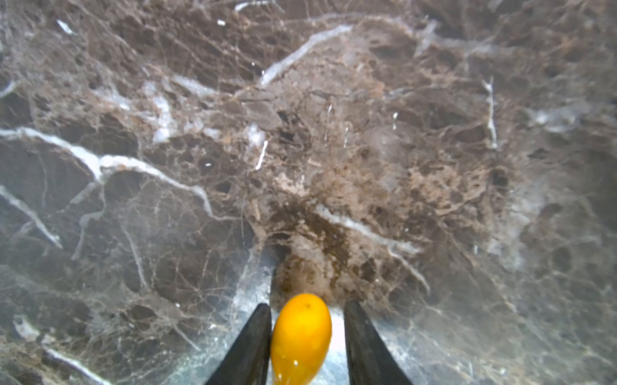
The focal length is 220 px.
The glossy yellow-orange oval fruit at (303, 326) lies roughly 0.014 m from the fingertips.
